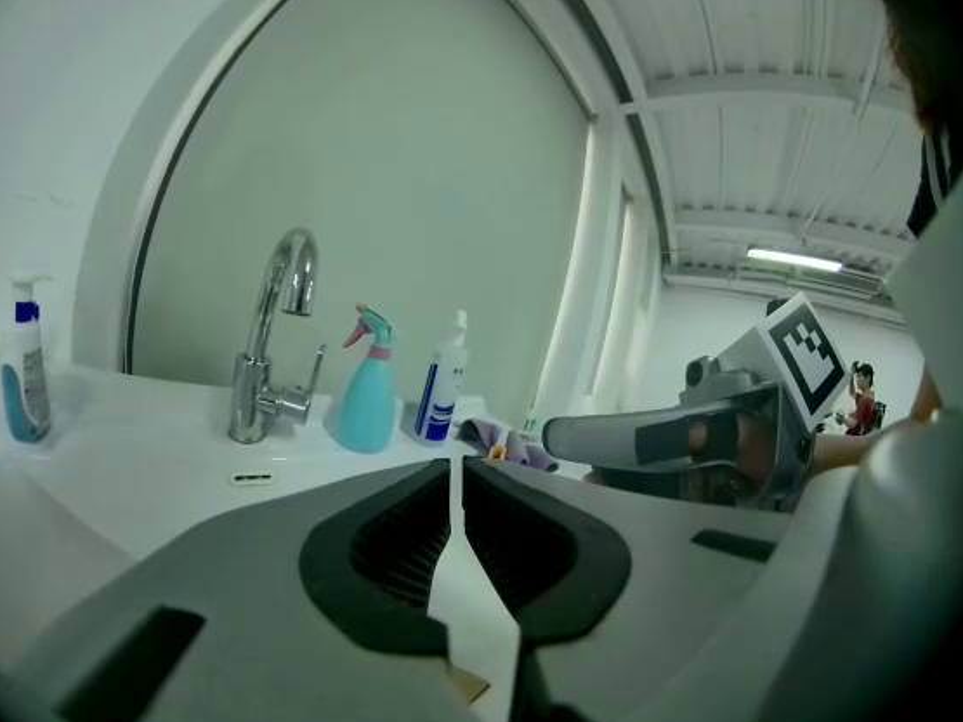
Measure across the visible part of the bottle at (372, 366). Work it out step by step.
True size ≈ 19.6 cm
Edges: (359, 452), (380, 317)
Size in the image = sqrt((380 - 359)^2 + (452 - 317)^2) = 137 px
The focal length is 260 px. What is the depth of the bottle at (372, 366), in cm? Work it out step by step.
Depth = focal length * true size / size in the image = 260 * 19.6 / 137 = 37.2 cm
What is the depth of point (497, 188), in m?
0.857
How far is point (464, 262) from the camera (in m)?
0.820
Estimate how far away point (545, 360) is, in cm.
133.1
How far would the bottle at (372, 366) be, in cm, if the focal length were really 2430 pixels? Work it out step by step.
Depth = focal length * true size / size in the image = 2430 * 19.6 / 137 = 347.6 cm
